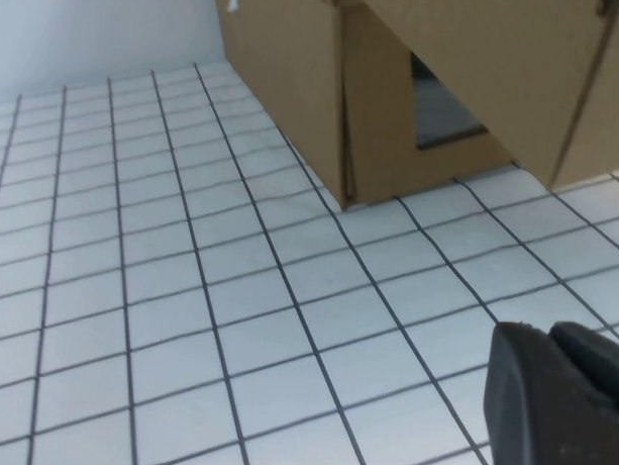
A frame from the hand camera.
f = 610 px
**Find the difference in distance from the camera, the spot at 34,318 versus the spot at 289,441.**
9.8 cm, approximately.

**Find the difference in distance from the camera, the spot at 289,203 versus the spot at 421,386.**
16.0 cm, approximately.

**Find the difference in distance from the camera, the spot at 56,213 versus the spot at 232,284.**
10.3 cm, approximately.

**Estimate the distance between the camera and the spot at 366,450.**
Depth: 28.0 cm.

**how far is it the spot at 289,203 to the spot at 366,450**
Looks like 22.6 cm.

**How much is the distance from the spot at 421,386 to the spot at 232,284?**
I'd say 14.2 cm.

